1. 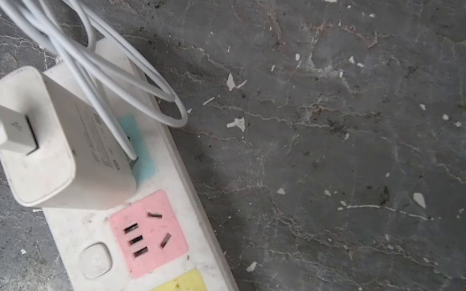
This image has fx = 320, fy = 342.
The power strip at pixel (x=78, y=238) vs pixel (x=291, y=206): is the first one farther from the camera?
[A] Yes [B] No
[B]
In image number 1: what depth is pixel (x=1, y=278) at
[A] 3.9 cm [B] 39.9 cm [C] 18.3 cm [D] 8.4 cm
[C]
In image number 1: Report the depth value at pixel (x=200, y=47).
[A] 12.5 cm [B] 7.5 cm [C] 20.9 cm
[C]
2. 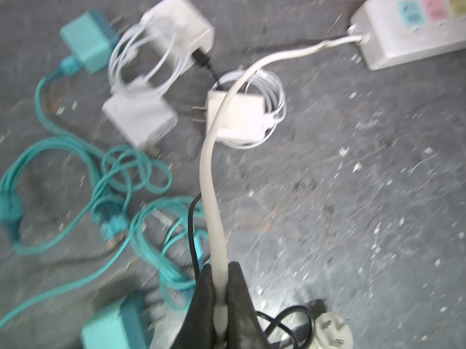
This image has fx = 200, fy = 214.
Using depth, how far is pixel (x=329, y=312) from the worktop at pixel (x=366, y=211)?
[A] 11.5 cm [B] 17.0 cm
[A]
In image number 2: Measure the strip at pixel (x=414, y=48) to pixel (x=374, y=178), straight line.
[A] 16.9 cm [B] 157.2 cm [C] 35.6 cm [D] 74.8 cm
[A]
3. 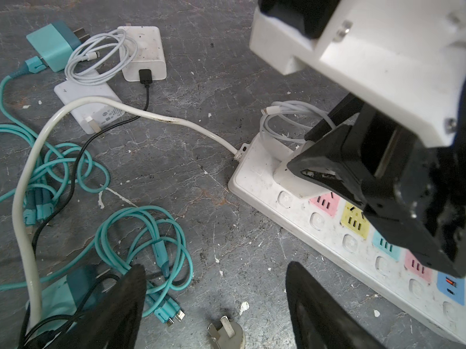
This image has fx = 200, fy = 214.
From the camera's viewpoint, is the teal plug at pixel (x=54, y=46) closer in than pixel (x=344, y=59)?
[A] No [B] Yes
[A]
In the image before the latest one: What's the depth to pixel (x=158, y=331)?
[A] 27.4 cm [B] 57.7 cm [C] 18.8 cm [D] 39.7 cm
[C]
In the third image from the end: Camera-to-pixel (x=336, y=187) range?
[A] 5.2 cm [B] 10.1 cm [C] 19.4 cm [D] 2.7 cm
[C]
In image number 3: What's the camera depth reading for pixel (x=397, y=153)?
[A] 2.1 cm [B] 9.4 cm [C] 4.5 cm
[B]
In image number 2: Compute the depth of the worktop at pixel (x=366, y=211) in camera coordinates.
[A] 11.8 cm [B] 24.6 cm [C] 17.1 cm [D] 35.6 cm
[B]
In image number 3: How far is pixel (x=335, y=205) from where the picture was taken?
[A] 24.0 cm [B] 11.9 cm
[A]
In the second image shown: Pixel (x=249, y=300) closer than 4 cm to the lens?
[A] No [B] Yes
[A]
